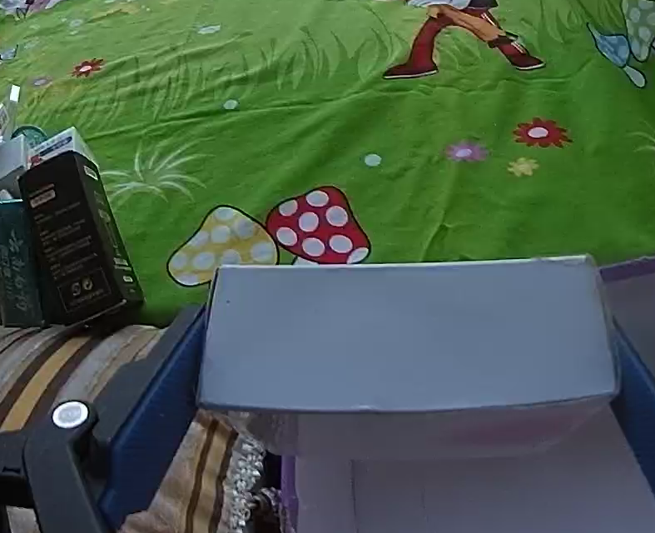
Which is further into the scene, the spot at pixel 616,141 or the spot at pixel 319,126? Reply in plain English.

That's the spot at pixel 319,126.

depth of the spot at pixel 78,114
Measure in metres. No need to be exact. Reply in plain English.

I'd estimate 0.38 meters.

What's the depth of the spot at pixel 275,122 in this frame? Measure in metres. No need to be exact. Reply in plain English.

The spot at pixel 275,122 sits about 0.33 meters away.

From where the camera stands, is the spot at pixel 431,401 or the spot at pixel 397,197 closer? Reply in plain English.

It looks like the spot at pixel 431,401 is nearer.

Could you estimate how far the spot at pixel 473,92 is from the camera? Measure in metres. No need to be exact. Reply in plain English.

It's about 0.32 meters away.

